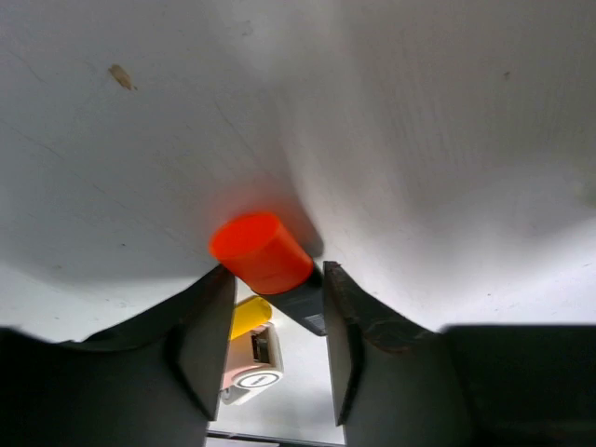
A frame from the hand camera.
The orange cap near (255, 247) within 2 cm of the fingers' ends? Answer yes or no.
no
